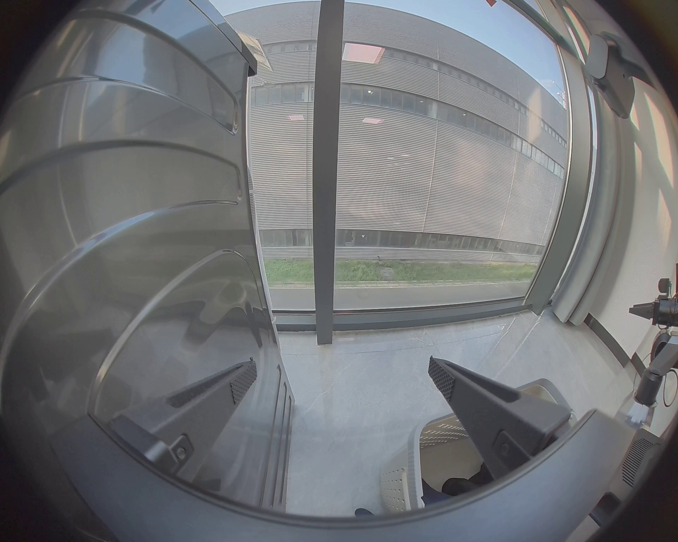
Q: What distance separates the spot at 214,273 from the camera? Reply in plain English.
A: In camera coordinates, the spot at 214,273 has a depth of 6.2 in.
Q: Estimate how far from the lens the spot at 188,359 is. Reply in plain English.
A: Seen from the camera, the spot at 188,359 lies at a depth of 4.3 in.
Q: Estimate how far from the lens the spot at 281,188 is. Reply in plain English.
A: The depth of the spot at 281,188 is 22.8 in.
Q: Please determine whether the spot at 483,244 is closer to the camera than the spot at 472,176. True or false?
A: false
